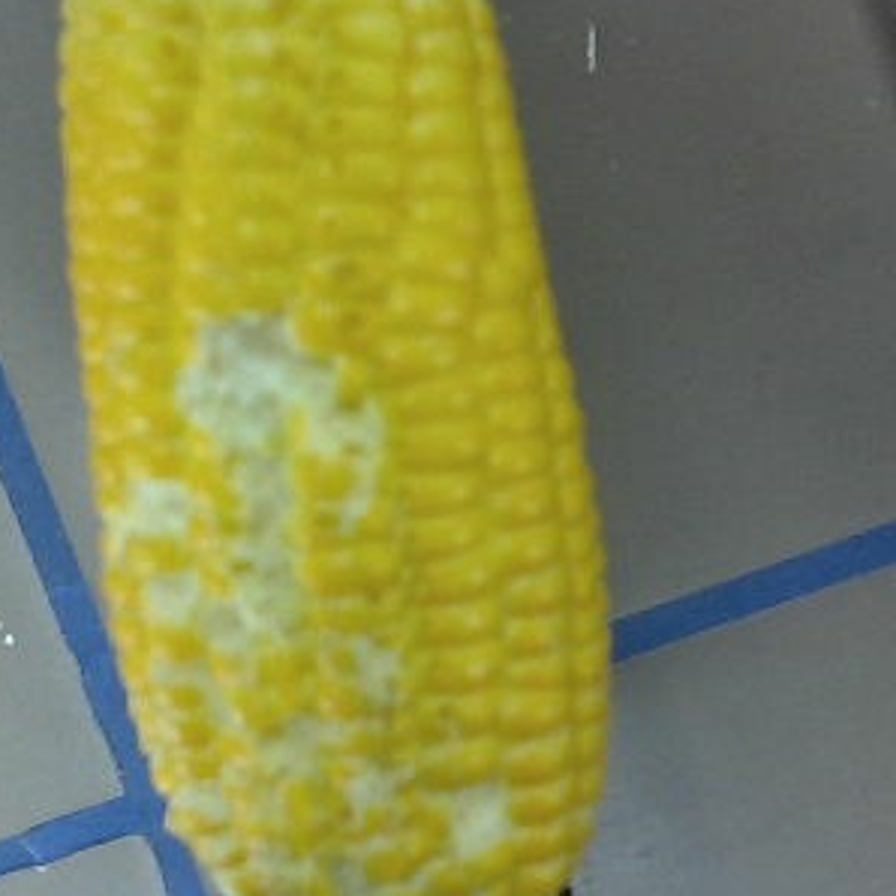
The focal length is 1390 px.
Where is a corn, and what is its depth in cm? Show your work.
Location: (353, 560)
Opposite edges: (92, 440), (571, 389)
Size in the image = sqrt((571 - 92)^2 + (440 - 389)^2) = 482 px
Actual size ≈ 4.2 cm
Distance from the camera = focal length * actual size / size in the image = 1390 * 4.2 / 482 = 12.1 cm
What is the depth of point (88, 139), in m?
0.12
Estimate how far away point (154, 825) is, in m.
0.35
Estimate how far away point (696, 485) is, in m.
0.33
